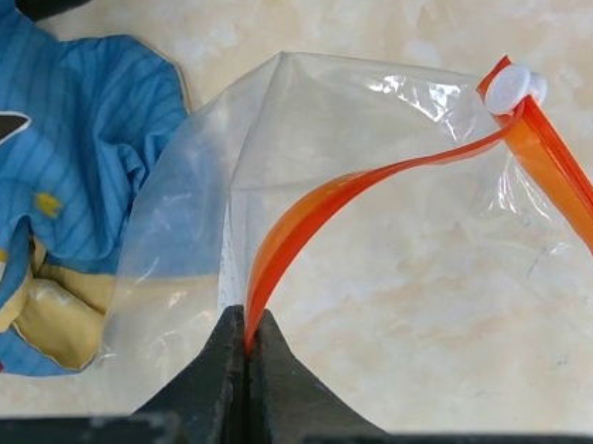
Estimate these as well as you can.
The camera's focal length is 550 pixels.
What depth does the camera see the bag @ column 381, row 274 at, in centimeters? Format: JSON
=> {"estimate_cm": 33.3}
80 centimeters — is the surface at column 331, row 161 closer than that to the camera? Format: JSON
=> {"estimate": true}
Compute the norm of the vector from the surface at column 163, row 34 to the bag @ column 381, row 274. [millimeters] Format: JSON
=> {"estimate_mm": 218}
